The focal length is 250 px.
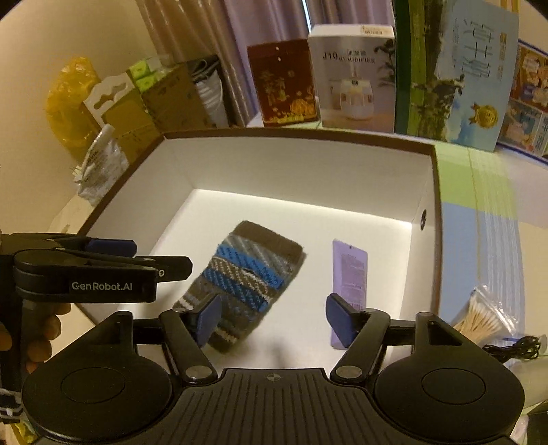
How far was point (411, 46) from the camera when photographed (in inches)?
10.01

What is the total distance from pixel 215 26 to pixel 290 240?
1380 millimetres

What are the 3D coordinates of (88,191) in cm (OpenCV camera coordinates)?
(-72.2, -17.4, 80.1)

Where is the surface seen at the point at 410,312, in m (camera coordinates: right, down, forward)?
(0.112, 0.063, 0.183)

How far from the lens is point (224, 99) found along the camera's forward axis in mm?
1384

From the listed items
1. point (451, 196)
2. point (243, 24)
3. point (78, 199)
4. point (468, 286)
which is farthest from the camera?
point (78, 199)

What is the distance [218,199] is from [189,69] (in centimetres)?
113.4

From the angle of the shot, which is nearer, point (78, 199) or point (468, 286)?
point (468, 286)

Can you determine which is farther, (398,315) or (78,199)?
(78,199)

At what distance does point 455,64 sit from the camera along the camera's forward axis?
0.242 meters

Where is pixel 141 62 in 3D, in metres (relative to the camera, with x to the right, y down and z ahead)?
(-0.637, -0.835, 0.900)

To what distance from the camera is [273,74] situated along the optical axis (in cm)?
38.7

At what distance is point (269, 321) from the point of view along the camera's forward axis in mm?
257

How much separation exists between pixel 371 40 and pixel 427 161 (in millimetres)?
226

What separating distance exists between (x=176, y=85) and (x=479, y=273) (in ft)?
4.010

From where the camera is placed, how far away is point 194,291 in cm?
27.6

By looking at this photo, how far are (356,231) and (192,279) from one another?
0.685 ft

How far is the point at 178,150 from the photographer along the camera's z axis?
339mm

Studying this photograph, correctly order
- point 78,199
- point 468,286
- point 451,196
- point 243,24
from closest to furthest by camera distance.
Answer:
point 468,286
point 451,196
point 243,24
point 78,199

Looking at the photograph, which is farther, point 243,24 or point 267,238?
point 243,24

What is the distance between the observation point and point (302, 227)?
31.9 cm

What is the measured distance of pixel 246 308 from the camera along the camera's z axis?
9.82 inches

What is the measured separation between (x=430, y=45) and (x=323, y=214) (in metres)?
0.307
